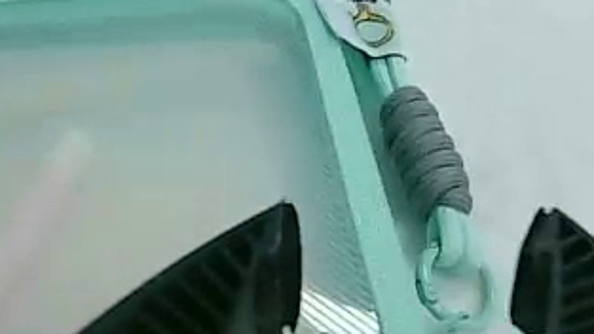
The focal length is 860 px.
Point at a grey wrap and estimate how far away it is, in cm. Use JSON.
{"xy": [424, 150], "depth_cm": 21.3}
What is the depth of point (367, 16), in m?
0.243
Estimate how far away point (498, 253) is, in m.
0.211
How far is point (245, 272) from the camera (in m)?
0.118
